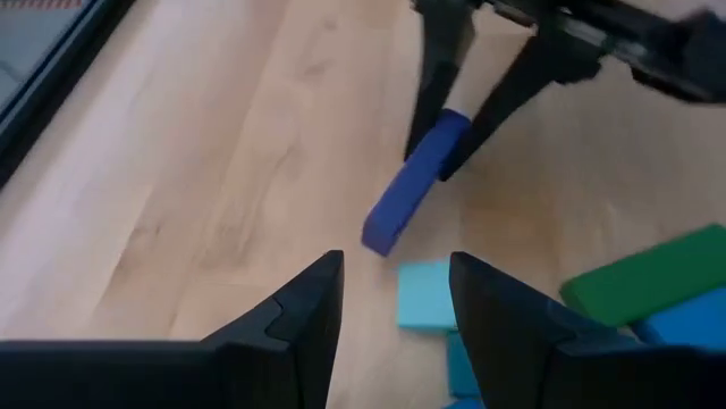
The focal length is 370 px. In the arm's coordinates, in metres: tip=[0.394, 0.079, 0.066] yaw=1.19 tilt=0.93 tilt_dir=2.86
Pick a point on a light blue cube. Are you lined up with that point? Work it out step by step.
Light blue cube: pixel (425, 309)
Where the gripper would land, going straight down: (406, 322)
Error right in the image ≈ 0.009 m
Error up in the image ≈ 0.005 m
Image right, in the arm's axes = (cos(yaw), sin(yaw)) = (cos(1.19), sin(1.19)) = (0.372, 0.928)
Image up, in the arm's axes = (-sin(yaw), cos(yaw)) = (-0.928, 0.372)
Move = error right × image right + error up × image up = 0.009 × (0.372, 0.928) + 0.005 × (-0.928, 0.372) = (-0.001, 0.010) m
New position = tip + move = (0.394, 0.079) + (-0.001, 0.010) = (0.393, 0.089) m
Length of the move = √((-0.001)² + 0.010²) = 0.010 m
Lined up (within 0.02 m)? 0.010 < 0.02, so yes
